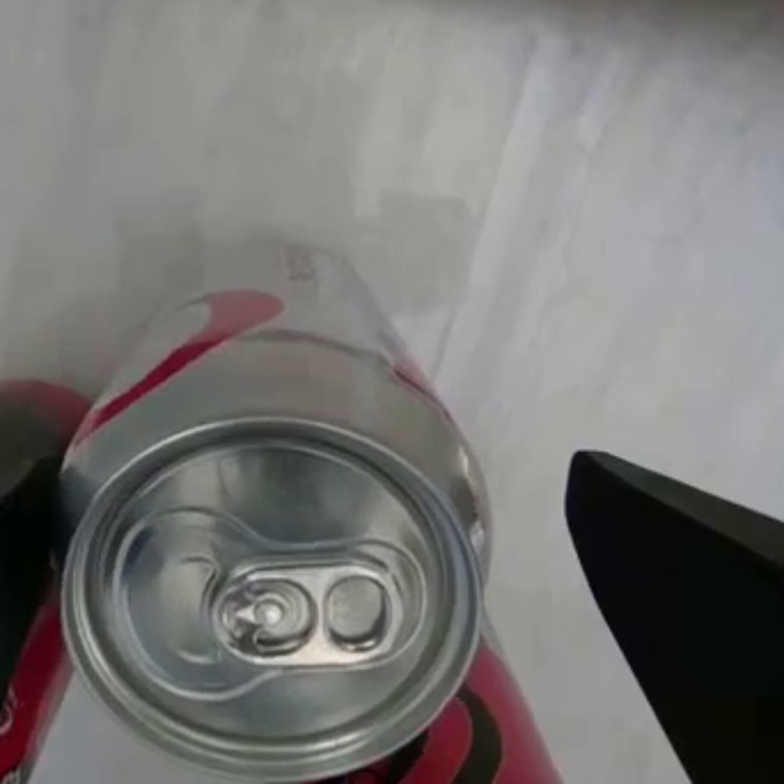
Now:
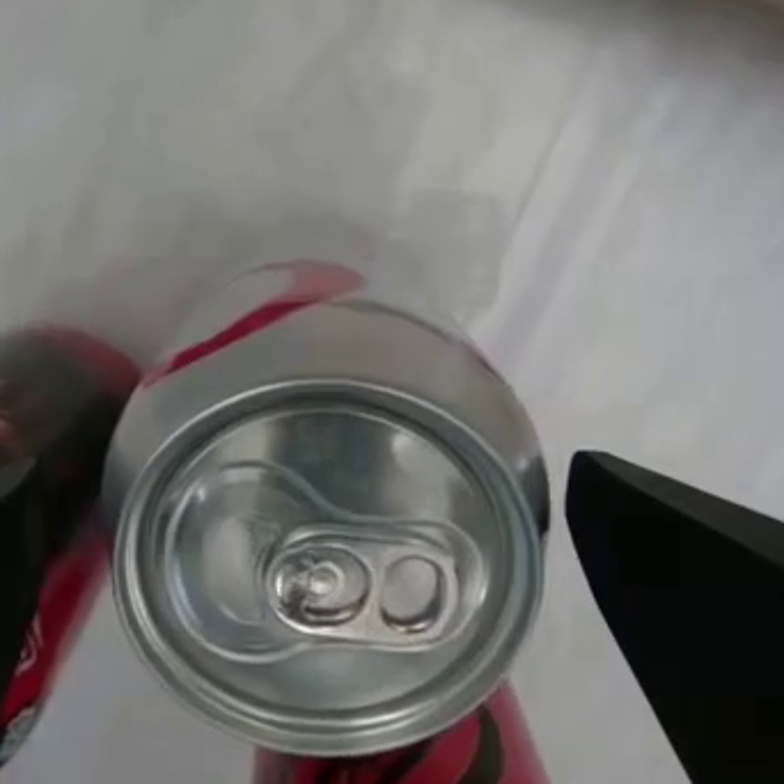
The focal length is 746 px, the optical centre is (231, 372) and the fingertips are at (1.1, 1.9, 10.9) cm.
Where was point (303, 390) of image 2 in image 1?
[228, 430]
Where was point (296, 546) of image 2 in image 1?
[238, 582]
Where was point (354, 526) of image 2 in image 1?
[291, 554]
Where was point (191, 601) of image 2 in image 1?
[146, 648]
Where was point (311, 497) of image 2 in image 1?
[246, 533]
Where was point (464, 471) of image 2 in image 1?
[392, 489]
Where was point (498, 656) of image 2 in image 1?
[453, 664]
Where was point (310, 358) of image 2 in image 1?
[232, 397]
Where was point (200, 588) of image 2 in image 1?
[153, 634]
